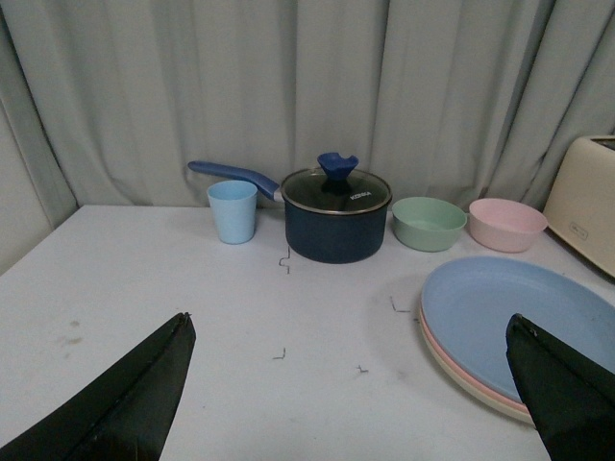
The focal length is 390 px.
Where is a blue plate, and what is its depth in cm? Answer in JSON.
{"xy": [471, 298], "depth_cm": 48.6}
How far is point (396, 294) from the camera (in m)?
0.519
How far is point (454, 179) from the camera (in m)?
0.672
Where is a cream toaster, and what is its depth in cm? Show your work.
Location: (579, 208)
Endpoints: (578, 138), (578, 252)
Apparent size = 252 - 138 = 114 px
Physical size: about 17.9 cm
Depth = focal length * physical size / apparent size = 390 * 17.9 / 114 = 61.2 cm
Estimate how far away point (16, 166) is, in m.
0.572
